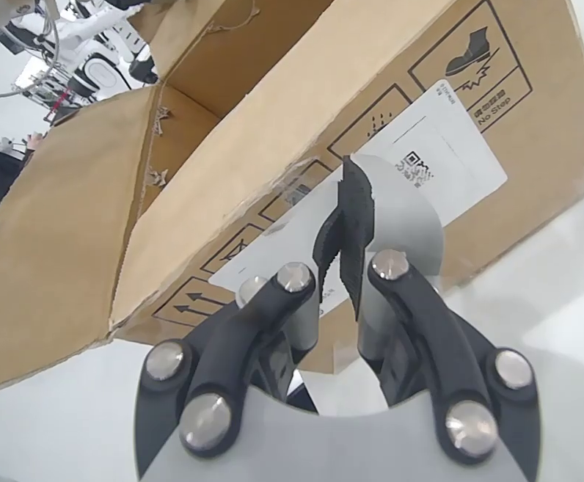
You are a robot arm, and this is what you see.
i need the depth for the box at 403,30
Use centimeters.
Answer:
Approximately 10.8 cm
From this vantage point, how far off is the white label at 447,141 in centimeters?
Answer:
Approximately 13.4 cm
Does point 53,442 sit beyond the 420 cm mark from the camera? Reply YES or NO.
Answer:
NO
